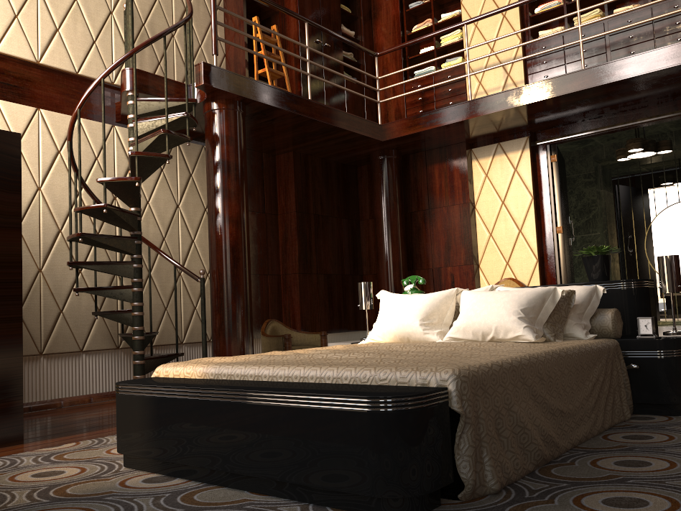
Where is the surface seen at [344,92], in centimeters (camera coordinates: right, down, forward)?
(4, -173, 679)

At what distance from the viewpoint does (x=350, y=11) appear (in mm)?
7123

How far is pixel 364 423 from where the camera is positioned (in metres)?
1.70

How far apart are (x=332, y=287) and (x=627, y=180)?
3600mm

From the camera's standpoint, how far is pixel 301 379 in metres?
2.17

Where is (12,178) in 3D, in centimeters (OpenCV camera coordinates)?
(-164, -39, 318)

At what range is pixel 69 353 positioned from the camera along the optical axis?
15.1 ft

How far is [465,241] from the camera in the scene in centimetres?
628

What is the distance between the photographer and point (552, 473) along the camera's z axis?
6.71 ft

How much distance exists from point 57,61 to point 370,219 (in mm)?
3498

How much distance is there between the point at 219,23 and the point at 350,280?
310 centimetres

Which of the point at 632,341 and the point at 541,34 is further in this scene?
the point at 541,34

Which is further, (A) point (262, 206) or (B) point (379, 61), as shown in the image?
(B) point (379, 61)

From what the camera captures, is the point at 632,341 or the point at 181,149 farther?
the point at 181,149

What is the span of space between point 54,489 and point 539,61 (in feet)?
18.1

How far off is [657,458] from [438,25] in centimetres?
568

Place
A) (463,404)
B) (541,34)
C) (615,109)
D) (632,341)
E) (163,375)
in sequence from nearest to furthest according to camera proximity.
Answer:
(463,404), (163,375), (632,341), (615,109), (541,34)

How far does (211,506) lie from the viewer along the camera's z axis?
1.86 metres

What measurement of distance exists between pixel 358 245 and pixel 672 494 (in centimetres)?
537

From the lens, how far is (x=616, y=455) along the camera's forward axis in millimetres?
2257

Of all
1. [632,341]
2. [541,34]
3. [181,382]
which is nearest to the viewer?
[181,382]

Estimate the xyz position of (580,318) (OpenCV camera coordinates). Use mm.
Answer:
(1182, 312, 3156)

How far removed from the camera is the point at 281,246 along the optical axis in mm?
6374
